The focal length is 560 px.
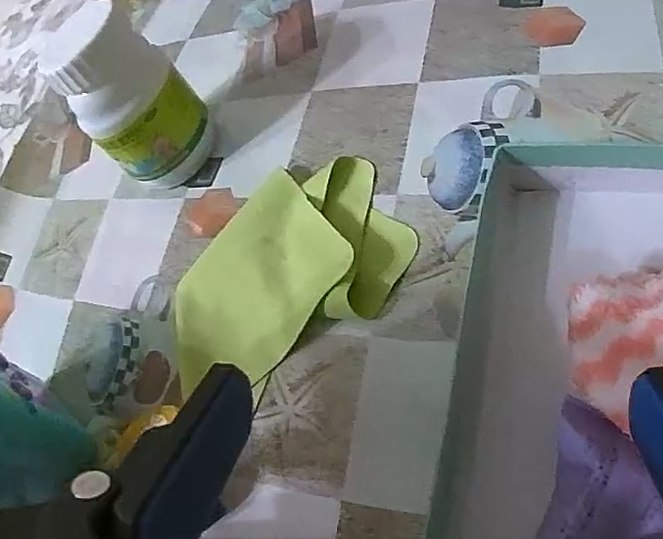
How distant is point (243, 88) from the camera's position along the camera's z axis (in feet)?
1.06

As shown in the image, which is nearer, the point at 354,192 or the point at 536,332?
the point at 536,332

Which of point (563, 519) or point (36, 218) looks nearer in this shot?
point (563, 519)

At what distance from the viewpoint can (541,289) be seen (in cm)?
20.0

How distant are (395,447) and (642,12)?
9.61 inches

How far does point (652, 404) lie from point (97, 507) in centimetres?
9.8

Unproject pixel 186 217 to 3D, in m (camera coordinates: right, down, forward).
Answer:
(-0.079, -0.027, 0.296)

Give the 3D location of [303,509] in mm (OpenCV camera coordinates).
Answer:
(-14, 94, 206)

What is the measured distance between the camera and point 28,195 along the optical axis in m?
0.36

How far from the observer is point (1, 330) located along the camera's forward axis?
1.058 ft

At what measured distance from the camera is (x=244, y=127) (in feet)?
1.01

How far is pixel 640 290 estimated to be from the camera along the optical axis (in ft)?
0.54

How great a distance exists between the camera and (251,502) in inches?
8.48

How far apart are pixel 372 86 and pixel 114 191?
0.565ft

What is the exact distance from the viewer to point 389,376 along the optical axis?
21.6 cm

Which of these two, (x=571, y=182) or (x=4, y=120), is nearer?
(x=571, y=182)

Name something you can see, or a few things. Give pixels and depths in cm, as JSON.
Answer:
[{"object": "white pill bottle", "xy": [135, 104], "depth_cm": 25.5}, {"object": "teal-rimmed tray", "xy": [490, 231], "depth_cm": 19.8}, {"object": "lime-green cloth", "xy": [280, 272], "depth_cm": 24.7}, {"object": "purple cloth", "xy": [595, 486], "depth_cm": 14.4}]

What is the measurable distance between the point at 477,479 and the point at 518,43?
21.0 centimetres
